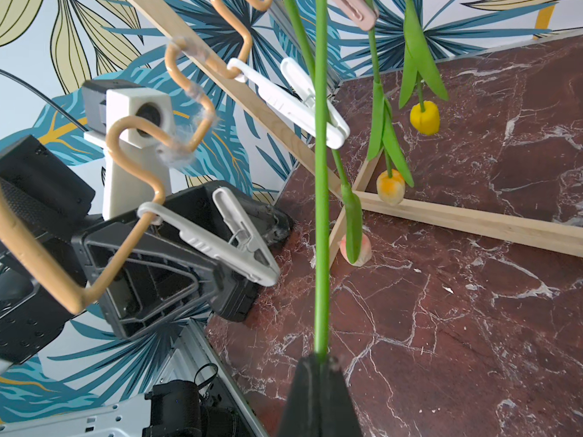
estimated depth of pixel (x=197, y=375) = 652 millimeters
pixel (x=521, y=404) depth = 282 millimeters
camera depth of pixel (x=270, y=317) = 585 millimeters
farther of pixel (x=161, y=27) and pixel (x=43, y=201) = pixel (x=161, y=27)
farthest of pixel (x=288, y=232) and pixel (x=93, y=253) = pixel (x=288, y=232)
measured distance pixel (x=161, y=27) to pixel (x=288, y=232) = 419 millimeters
